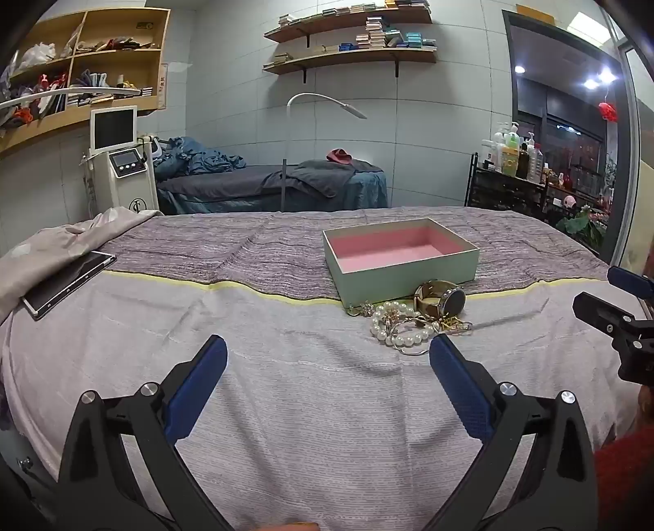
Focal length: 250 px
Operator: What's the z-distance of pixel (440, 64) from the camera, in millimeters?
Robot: 1035 mm.
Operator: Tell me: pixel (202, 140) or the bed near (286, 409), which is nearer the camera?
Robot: The bed near (286, 409).
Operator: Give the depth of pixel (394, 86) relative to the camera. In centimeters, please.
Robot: 124.3 cm.
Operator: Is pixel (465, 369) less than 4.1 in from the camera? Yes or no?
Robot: Yes.
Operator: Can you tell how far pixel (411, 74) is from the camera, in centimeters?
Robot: 115.7 cm.
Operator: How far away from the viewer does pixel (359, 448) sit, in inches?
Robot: 5.5 in.
